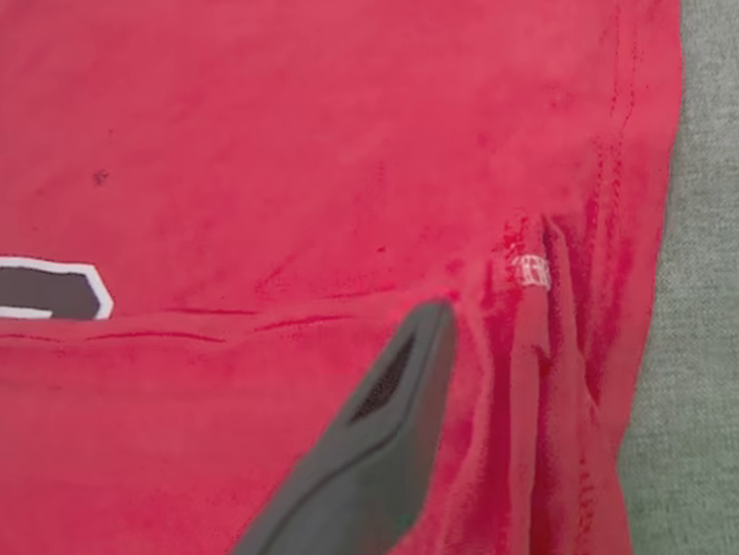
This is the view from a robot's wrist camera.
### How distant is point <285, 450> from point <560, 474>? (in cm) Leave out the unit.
6.6

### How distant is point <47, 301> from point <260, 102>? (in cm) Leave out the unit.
7.7

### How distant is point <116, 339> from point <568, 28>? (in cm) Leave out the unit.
14.2

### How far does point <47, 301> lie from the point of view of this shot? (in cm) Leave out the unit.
22.5

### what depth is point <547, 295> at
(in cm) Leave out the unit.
15.7

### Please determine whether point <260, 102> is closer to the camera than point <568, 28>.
Nope

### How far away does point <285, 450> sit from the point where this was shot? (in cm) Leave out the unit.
18.0

